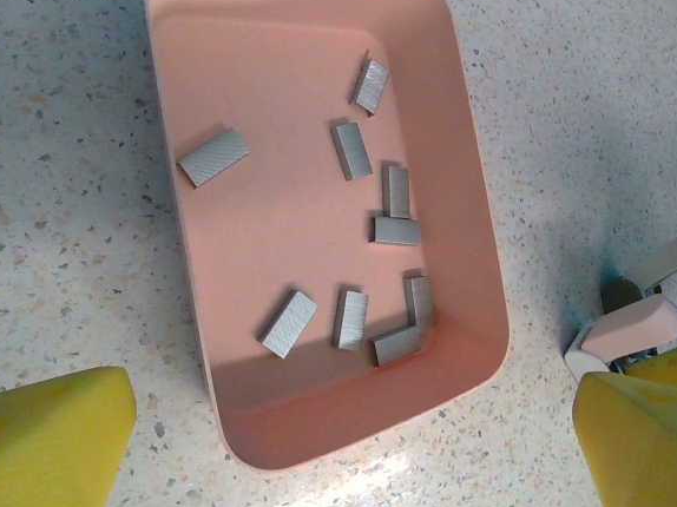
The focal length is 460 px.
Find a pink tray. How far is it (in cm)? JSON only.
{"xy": [263, 30], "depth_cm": 20.4}
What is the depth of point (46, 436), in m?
0.069
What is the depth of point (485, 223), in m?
0.204
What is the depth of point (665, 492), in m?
0.068
